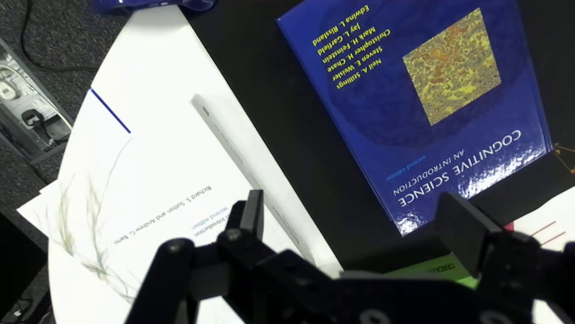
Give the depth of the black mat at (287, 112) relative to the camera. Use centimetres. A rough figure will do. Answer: 32 centimetres from the camera.
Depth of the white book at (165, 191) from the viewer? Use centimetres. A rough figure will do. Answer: Around 30 centimetres.
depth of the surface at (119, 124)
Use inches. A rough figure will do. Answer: 12 inches, roughly.
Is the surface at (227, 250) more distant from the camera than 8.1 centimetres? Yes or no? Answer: Yes.
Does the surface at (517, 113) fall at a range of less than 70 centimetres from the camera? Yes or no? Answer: Yes.
